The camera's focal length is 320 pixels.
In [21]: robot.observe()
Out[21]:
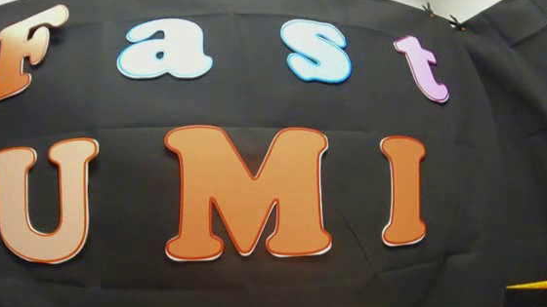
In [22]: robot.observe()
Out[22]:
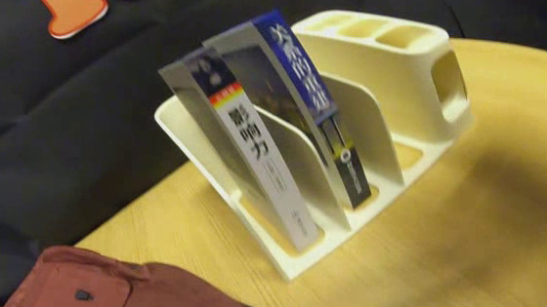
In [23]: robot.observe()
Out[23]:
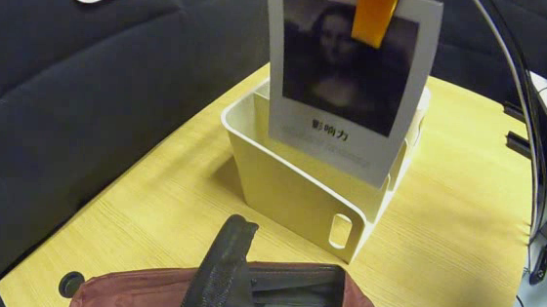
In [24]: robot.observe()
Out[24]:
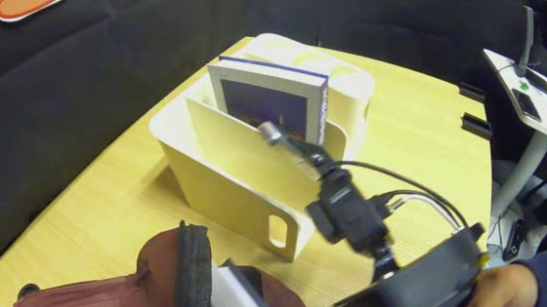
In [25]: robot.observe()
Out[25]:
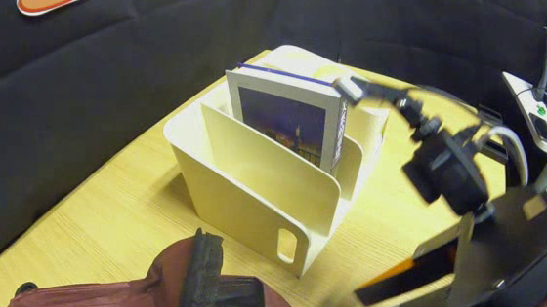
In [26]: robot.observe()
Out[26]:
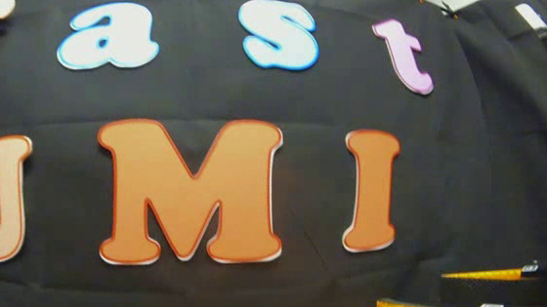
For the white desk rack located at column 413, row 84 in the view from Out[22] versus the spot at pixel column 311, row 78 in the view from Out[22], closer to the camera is the spot at pixel column 311, row 78 in the view from Out[22].
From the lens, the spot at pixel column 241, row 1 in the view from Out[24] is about 79.0 cm away.
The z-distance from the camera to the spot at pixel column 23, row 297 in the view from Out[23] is 37.7 cm.
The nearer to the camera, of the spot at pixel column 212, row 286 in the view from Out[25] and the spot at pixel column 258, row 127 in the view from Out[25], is the spot at pixel column 212, row 286 in the view from Out[25].
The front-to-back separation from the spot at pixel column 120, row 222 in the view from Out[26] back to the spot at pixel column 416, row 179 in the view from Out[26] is 30.0 cm.
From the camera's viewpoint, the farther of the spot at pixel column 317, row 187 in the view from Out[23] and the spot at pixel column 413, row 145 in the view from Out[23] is the spot at pixel column 413, row 145 in the view from Out[23].
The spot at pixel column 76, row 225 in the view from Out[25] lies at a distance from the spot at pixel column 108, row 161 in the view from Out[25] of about 18.4 cm.
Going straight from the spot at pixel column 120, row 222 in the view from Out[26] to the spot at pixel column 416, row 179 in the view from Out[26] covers 77.6 cm.
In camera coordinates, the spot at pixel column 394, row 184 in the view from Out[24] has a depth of 56.8 cm.
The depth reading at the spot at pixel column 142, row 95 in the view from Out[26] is 61.8 cm.
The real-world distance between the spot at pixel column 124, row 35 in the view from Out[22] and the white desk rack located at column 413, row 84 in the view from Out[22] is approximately 49.2 cm.
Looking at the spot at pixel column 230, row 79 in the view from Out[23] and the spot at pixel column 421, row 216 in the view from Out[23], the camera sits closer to the spot at pixel column 421, row 216 in the view from Out[23].
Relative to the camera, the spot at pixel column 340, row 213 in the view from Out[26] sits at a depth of 72.2 cm.
